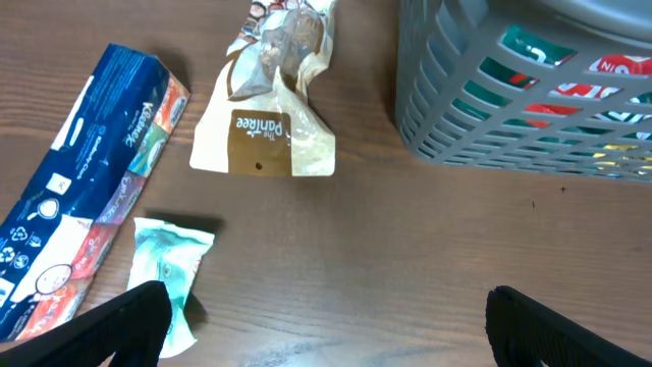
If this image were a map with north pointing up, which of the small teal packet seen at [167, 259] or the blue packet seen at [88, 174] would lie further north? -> the blue packet
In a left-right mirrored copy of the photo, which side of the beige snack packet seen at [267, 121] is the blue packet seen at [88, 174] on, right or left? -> right
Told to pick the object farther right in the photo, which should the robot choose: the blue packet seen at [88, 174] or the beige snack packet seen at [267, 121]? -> the beige snack packet
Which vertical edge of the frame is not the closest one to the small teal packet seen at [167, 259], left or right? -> right
